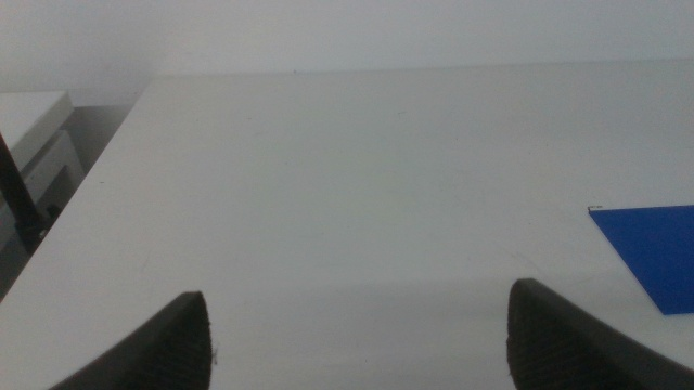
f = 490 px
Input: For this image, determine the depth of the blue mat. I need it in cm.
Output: 33.6 cm
